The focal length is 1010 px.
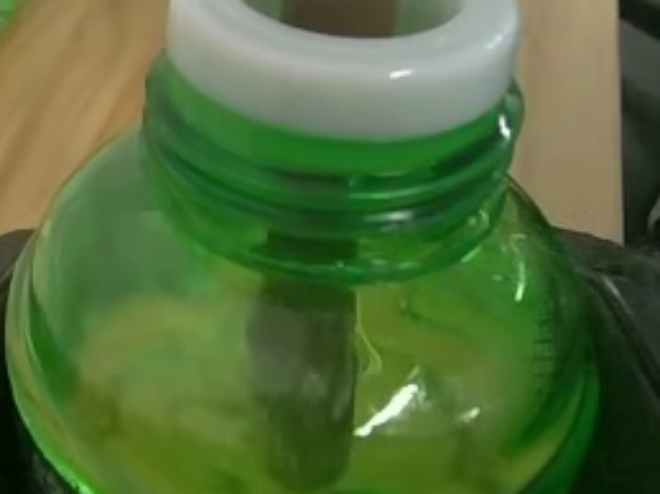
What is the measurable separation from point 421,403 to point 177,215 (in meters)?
0.020

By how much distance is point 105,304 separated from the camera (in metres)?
0.066

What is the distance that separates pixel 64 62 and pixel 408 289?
0.870ft

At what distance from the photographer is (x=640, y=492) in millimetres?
72

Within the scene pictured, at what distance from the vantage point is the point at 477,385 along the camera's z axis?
0.229ft

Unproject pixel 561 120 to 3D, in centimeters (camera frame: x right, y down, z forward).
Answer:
(7.8, -4.3, 35.3)

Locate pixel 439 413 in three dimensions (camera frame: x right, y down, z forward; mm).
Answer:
(7, 11, 69)

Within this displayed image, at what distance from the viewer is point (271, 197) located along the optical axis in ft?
0.202

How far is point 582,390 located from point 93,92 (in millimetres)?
254

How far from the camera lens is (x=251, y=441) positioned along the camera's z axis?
2.60 inches

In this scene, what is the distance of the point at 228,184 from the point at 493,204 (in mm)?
19

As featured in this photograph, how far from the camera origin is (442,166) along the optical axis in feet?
0.204

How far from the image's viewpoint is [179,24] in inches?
2.38

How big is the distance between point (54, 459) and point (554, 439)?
0.113 ft

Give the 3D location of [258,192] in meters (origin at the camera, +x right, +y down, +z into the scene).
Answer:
(-0.004, -0.003, 0.062)

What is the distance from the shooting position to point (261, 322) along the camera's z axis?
65 millimetres

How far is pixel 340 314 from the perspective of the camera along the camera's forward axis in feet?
0.215
